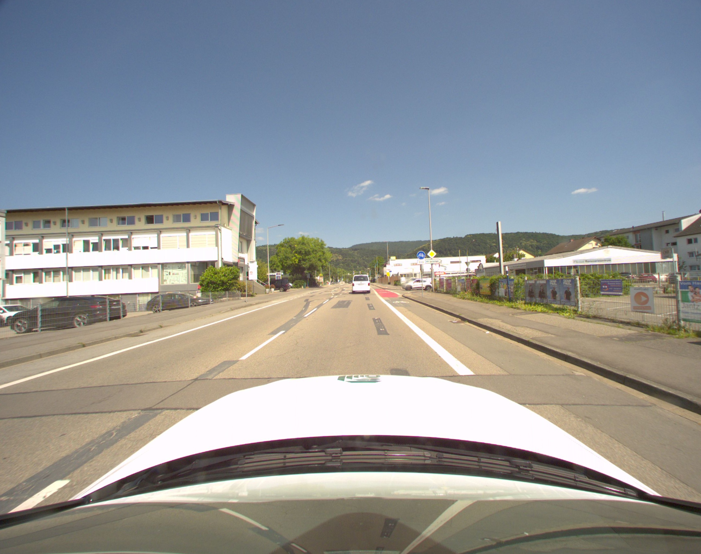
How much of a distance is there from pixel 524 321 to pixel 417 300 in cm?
957

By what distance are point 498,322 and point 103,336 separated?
12.9 m

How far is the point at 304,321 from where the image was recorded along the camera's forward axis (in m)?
9.83

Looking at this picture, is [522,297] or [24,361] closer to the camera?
[24,361]

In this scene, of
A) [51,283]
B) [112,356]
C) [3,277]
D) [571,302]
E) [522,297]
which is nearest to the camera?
[112,356]

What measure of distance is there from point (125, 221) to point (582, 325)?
150ft

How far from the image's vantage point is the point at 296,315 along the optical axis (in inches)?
469

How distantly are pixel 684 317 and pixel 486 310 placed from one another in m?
5.25

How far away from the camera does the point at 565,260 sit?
4182 cm

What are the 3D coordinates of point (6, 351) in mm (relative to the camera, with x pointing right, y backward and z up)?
(-9228, -6929, -1982)

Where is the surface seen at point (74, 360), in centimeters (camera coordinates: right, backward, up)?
(-678, -632, -201)

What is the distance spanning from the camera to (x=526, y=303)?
1041cm

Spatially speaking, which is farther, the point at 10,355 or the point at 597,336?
the point at 10,355

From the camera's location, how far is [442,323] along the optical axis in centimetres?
882

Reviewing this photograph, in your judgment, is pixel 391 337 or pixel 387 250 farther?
pixel 387 250

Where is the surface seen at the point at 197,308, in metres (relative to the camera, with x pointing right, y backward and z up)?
(-10.58, -17.55, -2.17)

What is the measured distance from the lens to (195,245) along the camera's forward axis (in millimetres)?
30707

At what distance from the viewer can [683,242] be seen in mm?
53729

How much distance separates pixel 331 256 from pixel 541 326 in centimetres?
5716

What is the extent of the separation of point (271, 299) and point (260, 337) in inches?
772

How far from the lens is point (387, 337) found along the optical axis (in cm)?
680

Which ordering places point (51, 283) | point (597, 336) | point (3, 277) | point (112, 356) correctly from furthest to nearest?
point (51, 283)
point (3, 277)
point (112, 356)
point (597, 336)

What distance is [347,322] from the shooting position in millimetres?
9385
